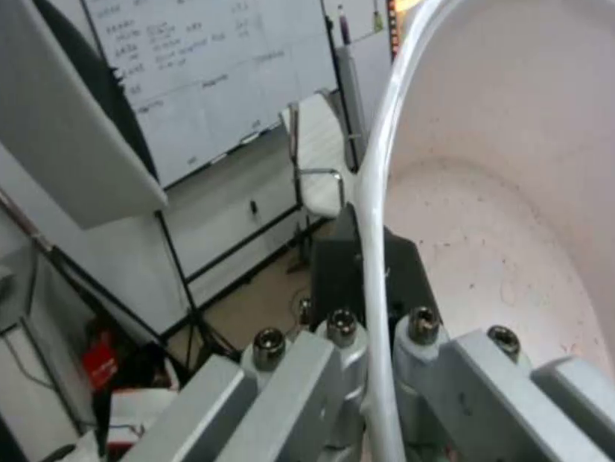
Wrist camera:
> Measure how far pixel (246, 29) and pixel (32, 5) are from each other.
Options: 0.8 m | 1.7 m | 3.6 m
1.7 m
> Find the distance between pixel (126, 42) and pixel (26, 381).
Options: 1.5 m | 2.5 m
1.5 m
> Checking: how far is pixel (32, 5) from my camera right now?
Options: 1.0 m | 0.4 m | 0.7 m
1.0 m
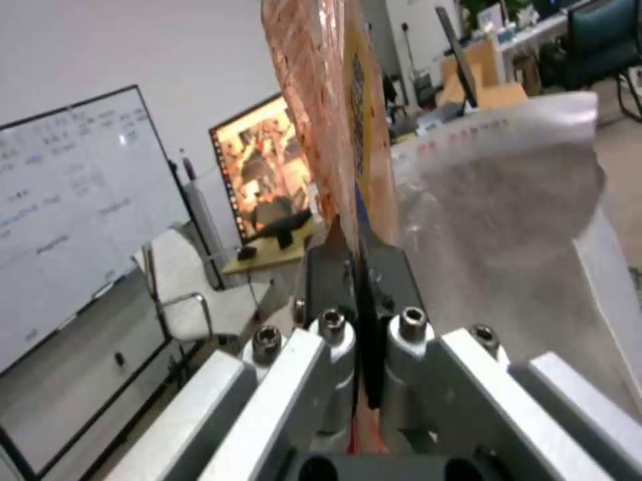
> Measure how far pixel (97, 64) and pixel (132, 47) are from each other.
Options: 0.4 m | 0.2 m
0.4 m
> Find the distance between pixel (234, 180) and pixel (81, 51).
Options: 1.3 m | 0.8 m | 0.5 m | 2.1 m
2.1 m
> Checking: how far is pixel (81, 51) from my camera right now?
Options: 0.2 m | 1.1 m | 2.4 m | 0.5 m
2.4 m
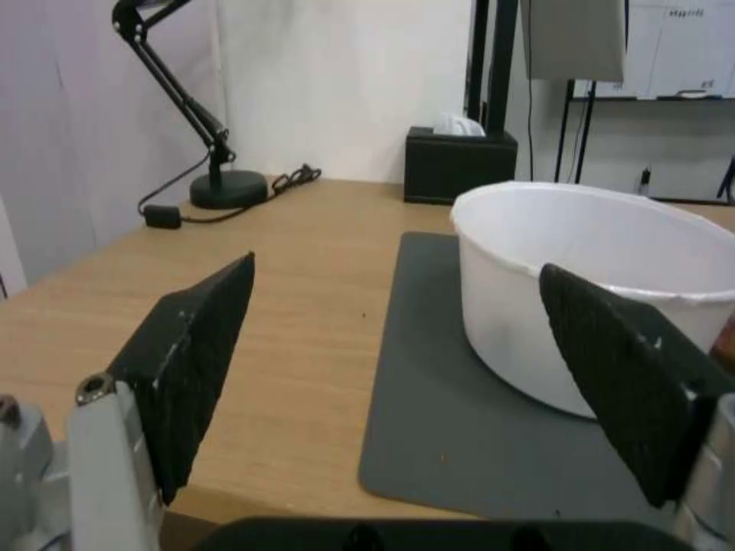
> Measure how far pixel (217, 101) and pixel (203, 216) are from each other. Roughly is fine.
0.3 m
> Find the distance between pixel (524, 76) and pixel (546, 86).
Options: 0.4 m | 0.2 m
0.2 m
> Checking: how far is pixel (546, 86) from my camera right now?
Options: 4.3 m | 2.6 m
2.6 m
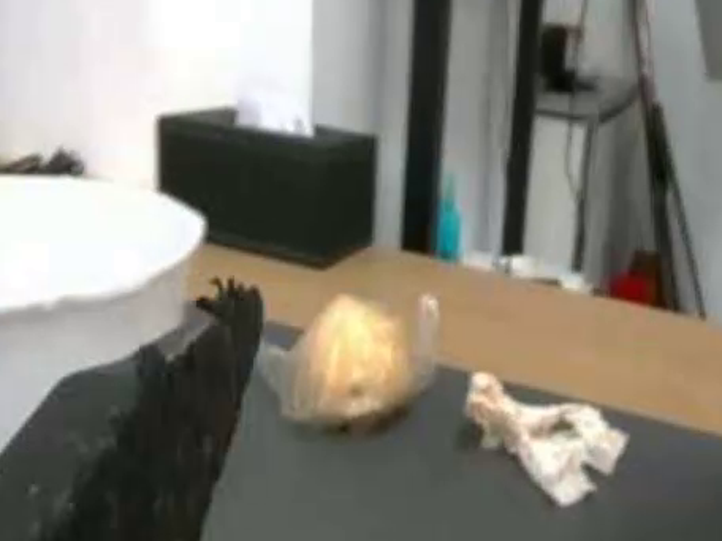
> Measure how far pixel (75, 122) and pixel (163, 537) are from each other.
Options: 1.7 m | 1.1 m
1.1 m
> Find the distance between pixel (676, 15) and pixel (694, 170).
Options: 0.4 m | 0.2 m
0.4 m
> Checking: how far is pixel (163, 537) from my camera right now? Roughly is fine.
0.1 m
